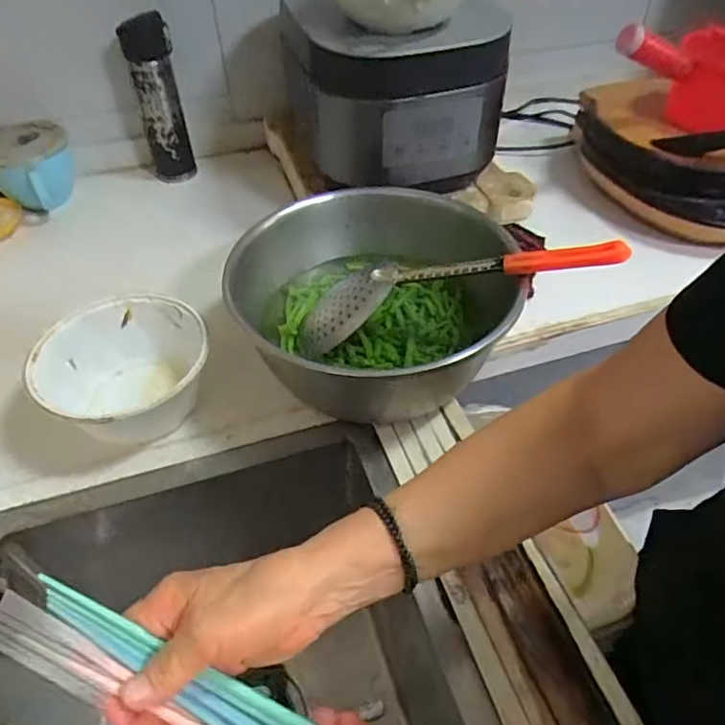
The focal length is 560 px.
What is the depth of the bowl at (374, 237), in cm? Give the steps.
Edges: (222, 293), (527, 293)
Physical size: about 32.0 cm
Apparent size = 527 - 222 = 305 px
Distance = focal length * physical size / apparent size = 560 * 32.0 / 305 = 58.8 cm
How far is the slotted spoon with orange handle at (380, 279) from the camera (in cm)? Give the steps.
Edges: (299, 345), (624, 241)
Physical size: about 33.4 cm
Apparent size = sqrt((624 - 299)^2 + (345 - 241)^2) = 341 px
Distance = focal length * physical size / apparent size = 560 * 33.4 / 341 = 54.9 cm
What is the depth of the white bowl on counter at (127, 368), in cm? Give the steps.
Edges: (23, 367), (203, 365)
Physical size: about 18.3 cm
Apparent size = sqrt((203 - 23)^2 + (367 - 365)^2) = 180 px
Distance = focal length * physical size / apparent size = 560 * 18.3 / 180 = 56.9 cm
